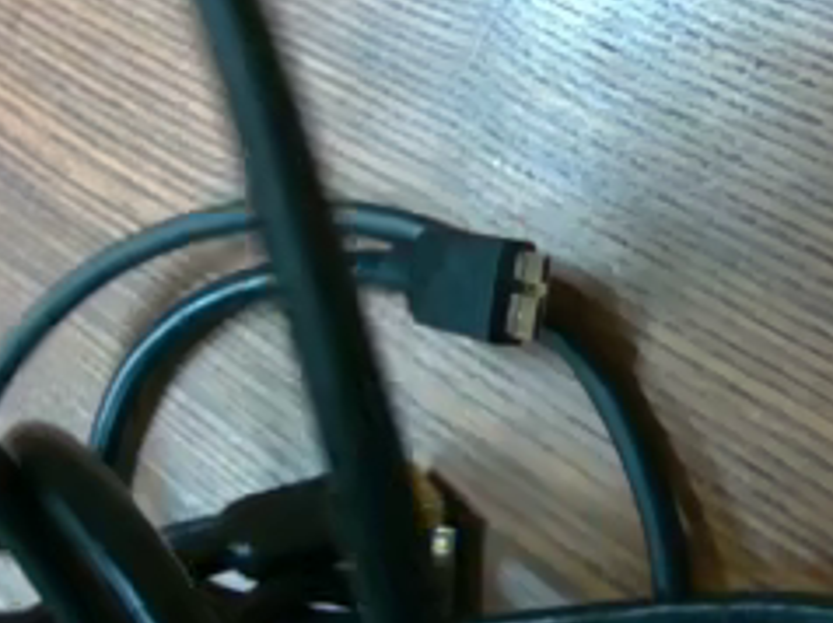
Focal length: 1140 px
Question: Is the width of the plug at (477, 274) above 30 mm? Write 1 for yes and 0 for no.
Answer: 0

